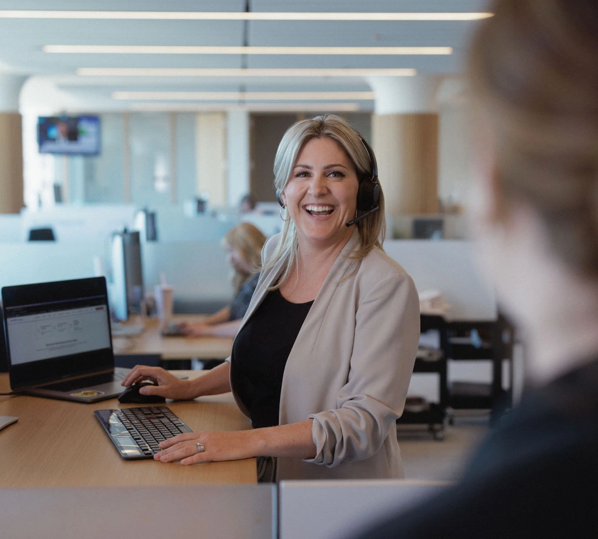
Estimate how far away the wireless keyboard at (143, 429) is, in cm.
150.6
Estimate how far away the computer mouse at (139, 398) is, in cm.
173.9
